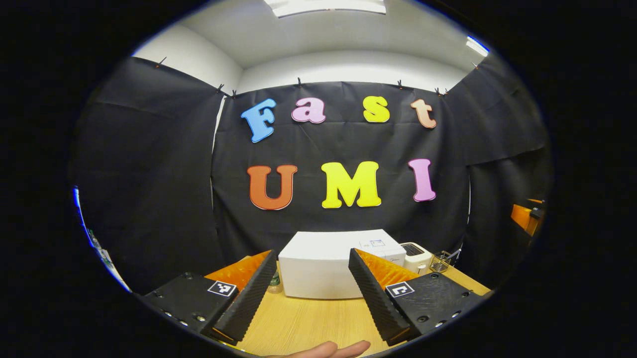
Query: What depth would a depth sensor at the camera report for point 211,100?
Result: The depth is 803 mm.
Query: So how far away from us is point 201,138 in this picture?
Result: Point 201,138 sits about 772 mm away.
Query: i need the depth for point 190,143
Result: Estimated at 697 mm.
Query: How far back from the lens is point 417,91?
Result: The camera is 862 mm from point 417,91.
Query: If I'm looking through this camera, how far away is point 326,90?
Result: Depth: 955 mm.
